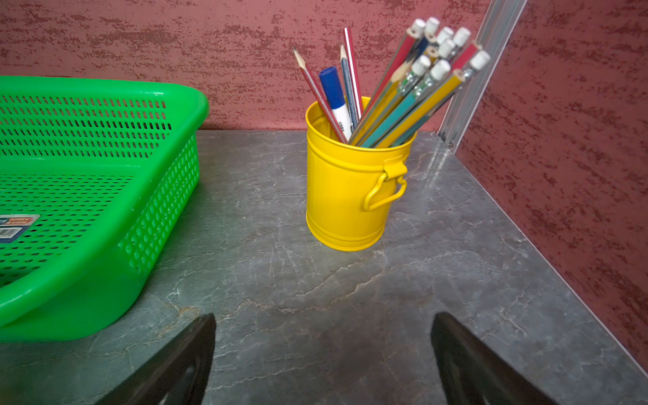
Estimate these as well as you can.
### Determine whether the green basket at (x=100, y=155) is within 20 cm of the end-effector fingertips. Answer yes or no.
No.

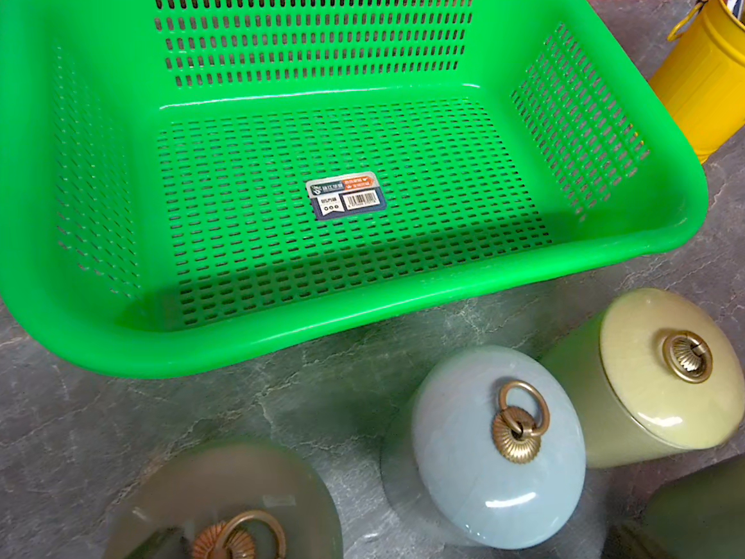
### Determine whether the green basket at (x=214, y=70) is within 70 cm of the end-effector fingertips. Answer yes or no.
Yes.

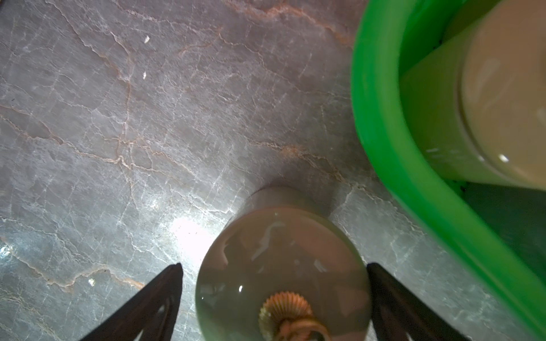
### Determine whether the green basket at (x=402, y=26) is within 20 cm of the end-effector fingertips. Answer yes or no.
Yes.

